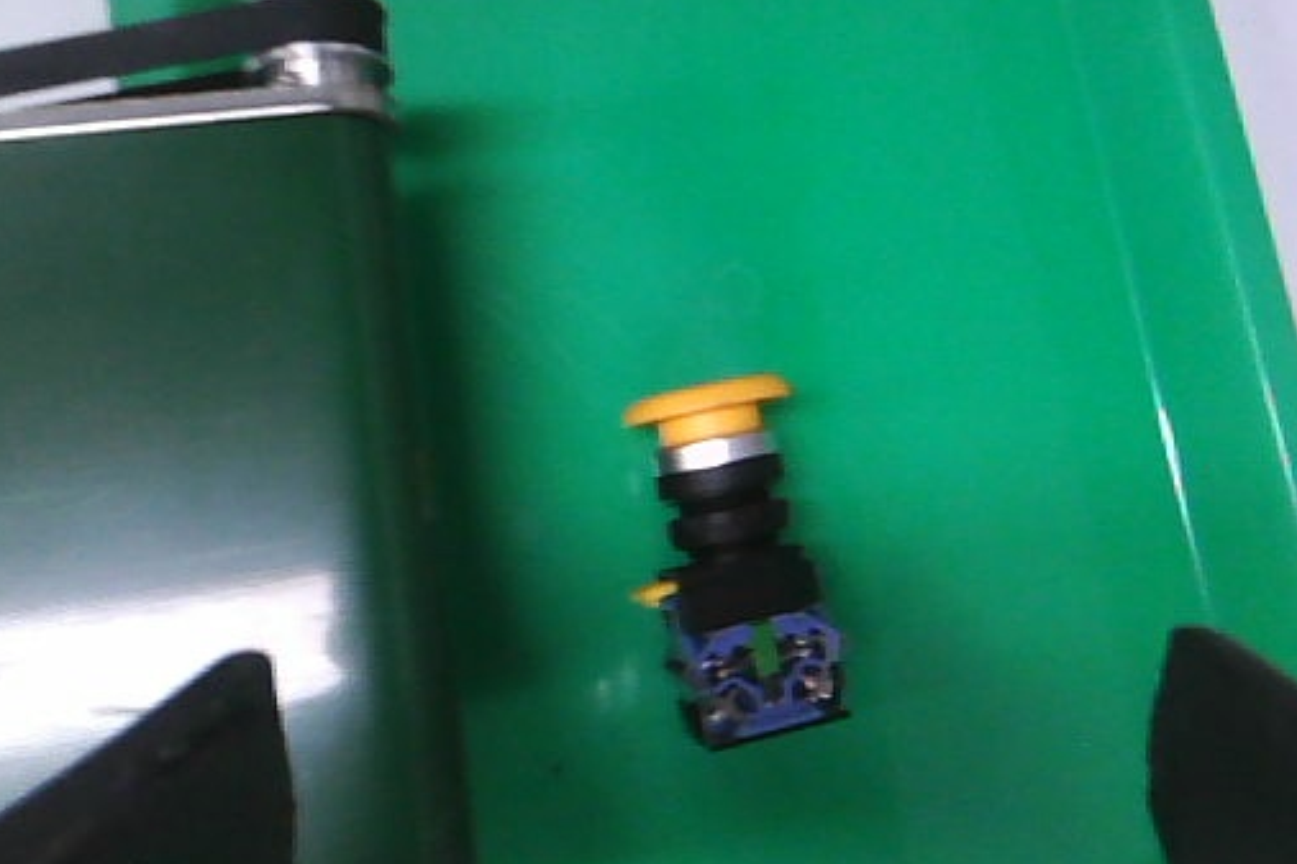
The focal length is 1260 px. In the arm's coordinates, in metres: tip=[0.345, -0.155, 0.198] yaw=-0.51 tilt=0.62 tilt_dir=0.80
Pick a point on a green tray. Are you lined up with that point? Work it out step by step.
Green tray: pixel (839, 101)
Going straight down, the gripper lands at: (601, 720)
Error right in the image: about 0.062 m
Error up in the image: about 0.156 m
Image right, in the arm's axes = (cos(yaw), sin(yaw)) = (cos(-0.51), sin(-0.51)) = (0.873, -0.488)
Image up, in the arm's axes = (-sin(yaw), cos(yaw)) = (0.488, 0.873)
Move = error right * image right + error up * image up = 0.062 * (0.873, -0.488) + 0.156 * (0.488, 0.873) = (0.130, 0.106) m
New position = tip + move = (0.345, -0.155) + (0.130, 0.106) = (0.475, -0.049) m
Length of the move = sqrt(0.130^2 + 0.106^2) = 0.168 m
Lined up (within 0.02 m)? 0.168 >= 0.02, so no
